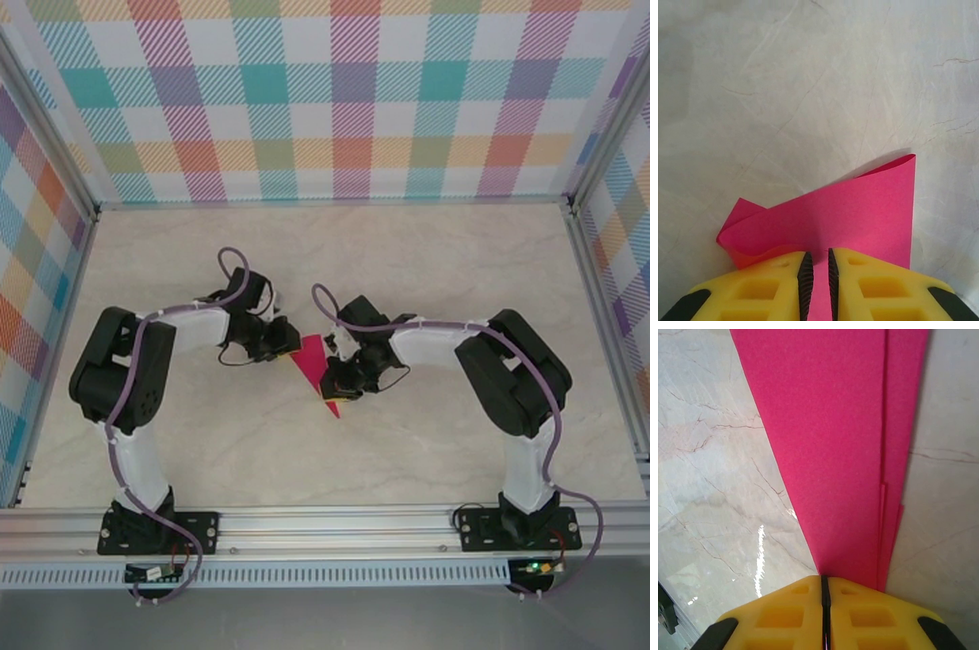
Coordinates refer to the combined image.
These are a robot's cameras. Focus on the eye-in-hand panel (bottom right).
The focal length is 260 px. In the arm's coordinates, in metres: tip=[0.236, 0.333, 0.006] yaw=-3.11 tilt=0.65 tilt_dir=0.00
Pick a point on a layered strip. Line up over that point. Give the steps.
Layered strip: at (837, 443)
Going straight down, the gripper lands at: (829, 587)
Gap right in the picture ≈ 0.004 m
Gap up in the picture ≈ 0.053 m
Picture right, in the arm's axes = (cos(yaw), sin(yaw)) = (cos(-3.11), sin(-3.11)) = (-1.000, -0.032)
Picture up, in the arm's axes = (-sin(yaw), cos(yaw)) = (0.032, -1.000)
Move = gap right × picture right + gap up × picture up = 0.004 × (-1.000, -0.032) + 0.053 × (0.032, -1.000) = (-0.002, -0.053) m
New position = tip + move = (0.236, 0.333) + (-0.002, -0.053) = (0.234, 0.280) m
Length of the move = √((-0.002)² + (-0.053)²) = 0.053 m
Lined up already (within 0.02 m)? 0.053 ≥ 0.02, so no
